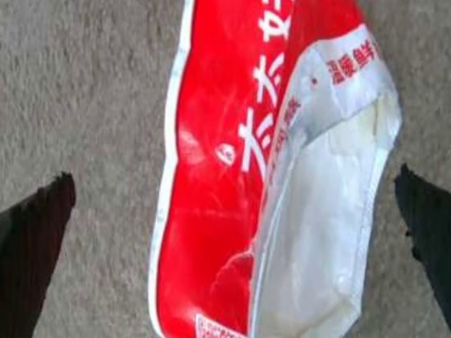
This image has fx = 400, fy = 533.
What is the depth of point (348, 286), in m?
0.178
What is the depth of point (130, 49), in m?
0.222
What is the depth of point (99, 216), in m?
0.247
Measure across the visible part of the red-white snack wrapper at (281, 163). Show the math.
Physical span ≈ 10.1 cm
Edges: (164, 142), (378, 182)
Apparent span = √((378 − 164)² + (182 − 142)²) = 218 px
